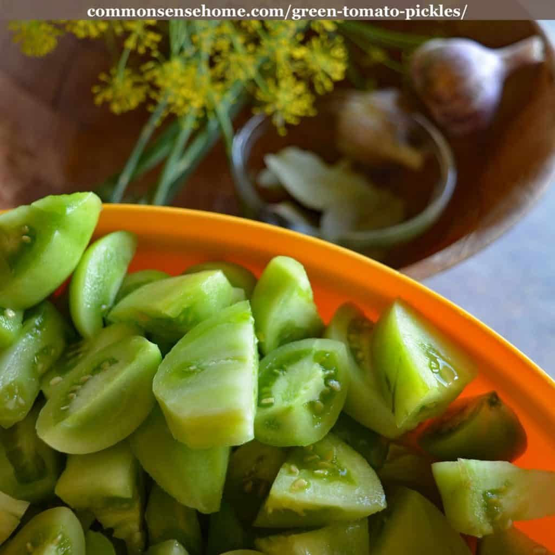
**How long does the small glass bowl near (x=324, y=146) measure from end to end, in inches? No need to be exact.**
Around 4 inches.

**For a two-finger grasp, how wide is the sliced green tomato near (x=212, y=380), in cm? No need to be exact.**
Around 3 centimeters.

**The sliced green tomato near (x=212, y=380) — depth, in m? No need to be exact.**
Around 0.30 meters.

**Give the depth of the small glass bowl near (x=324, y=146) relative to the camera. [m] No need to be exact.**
Around 0.50 meters.

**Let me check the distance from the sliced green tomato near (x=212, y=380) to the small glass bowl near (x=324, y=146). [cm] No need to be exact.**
Around 22 centimeters.

